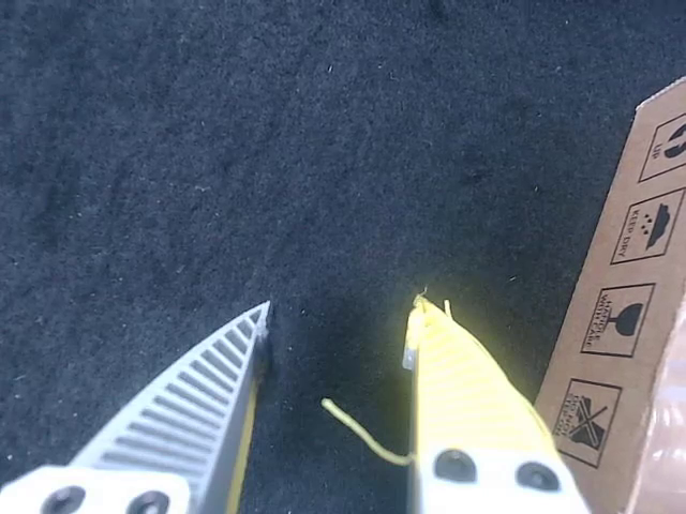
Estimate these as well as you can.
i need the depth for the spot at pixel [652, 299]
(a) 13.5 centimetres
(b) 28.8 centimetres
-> (a) 13.5 centimetres
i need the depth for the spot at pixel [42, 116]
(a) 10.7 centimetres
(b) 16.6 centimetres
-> (b) 16.6 centimetres
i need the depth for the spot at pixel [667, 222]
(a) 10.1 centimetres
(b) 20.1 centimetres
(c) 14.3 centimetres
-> (c) 14.3 centimetres
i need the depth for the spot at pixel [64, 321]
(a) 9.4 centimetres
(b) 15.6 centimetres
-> (b) 15.6 centimetres
